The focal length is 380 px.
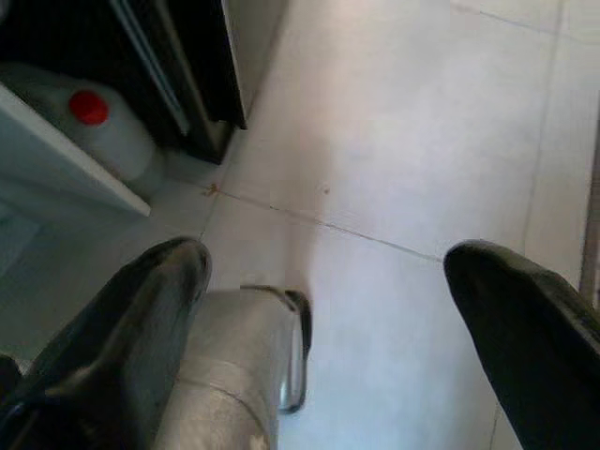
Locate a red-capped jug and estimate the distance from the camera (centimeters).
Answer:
[98,127], 49.1 centimeters

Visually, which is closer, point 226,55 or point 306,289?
point 226,55

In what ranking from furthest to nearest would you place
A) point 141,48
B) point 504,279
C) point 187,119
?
point 187,119 → point 141,48 → point 504,279

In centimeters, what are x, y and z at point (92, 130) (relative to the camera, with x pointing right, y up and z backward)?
(-26.7, 11.8, -48.7)

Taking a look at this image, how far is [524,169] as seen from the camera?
2.492ft

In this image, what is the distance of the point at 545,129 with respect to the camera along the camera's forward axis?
31.35 inches

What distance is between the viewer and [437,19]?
84.8 centimetres

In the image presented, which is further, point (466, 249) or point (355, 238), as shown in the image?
point (355, 238)

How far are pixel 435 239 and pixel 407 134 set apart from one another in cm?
21.9

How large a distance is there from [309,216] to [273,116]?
0.219 metres

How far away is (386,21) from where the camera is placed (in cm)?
83.9

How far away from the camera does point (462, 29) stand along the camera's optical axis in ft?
2.772

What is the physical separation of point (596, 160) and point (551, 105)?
5.80 inches

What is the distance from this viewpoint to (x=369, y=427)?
617 mm

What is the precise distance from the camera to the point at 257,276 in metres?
0.671

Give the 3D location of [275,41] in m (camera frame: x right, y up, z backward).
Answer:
(-0.051, 0.375, -0.783)

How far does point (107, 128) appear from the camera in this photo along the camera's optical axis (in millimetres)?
503

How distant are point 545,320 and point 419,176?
2.318ft
